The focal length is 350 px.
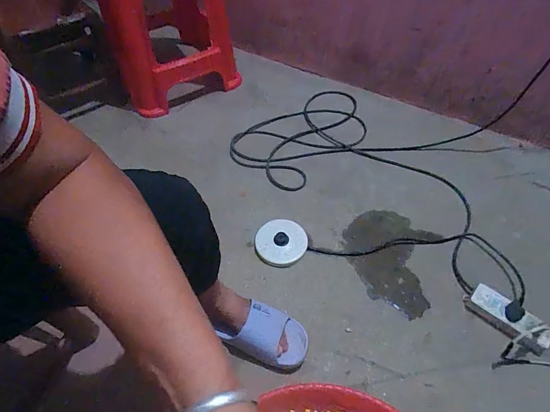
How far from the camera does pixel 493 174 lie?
1002 mm

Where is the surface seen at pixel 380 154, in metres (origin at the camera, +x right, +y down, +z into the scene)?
(0.305, -0.150, 1.038)

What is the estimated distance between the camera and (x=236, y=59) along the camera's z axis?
4.025 ft

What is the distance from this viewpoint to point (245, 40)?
4.472ft

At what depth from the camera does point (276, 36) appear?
1.273m

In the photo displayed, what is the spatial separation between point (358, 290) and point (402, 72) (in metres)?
0.821

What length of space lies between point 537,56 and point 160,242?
1.093m

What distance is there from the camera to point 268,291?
30.45 inches

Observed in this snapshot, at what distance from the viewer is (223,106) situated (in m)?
1.223

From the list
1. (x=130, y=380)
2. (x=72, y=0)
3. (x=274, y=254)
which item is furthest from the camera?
(x=72, y=0)

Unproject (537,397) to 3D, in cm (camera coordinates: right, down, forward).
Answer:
(48.6, 35.6, 67.4)

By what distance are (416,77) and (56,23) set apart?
1141 mm

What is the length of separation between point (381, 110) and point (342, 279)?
0.629m

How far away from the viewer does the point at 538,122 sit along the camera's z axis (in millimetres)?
1097

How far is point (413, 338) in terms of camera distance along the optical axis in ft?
2.345

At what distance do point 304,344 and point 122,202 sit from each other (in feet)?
1.740

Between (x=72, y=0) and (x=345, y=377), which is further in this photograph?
(x=72, y=0)

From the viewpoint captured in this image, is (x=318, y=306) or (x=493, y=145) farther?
(x=493, y=145)

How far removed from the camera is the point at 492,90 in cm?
105.0

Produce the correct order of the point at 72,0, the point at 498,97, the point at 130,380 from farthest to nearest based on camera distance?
the point at 498,97 > the point at 72,0 > the point at 130,380

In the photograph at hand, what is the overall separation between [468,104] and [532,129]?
0.211 m

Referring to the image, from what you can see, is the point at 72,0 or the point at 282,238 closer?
the point at 282,238

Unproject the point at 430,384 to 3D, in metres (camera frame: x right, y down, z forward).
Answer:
(0.294, 0.340, 0.680)
